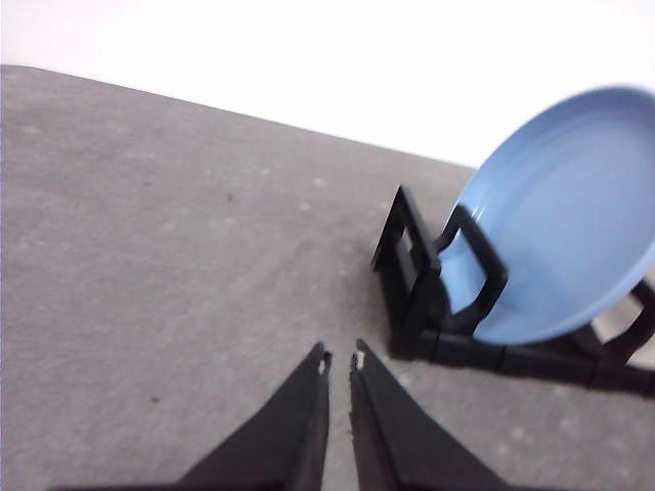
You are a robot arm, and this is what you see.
> In terms of depth, which comes first from the camera: pixel (407,154) or pixel (253,289)?
Pixel (253,289).
> Camera distance of pixel (367,371) (cm)? Write numbers in words.
Eleven centimetres.
> Find the distance between pixel (235,387) and pixel (573,270). In cm, please. Write numbers in words.
Twenty-three centimetres.
> Which is the more distant of pixel (540,132) and pixel (573,270)?
Pixel (540,132).
> How far into the scene is pixel (235,387), counting from the camera (cm)? Write numbers in words.
Twenty-seven centimetres.
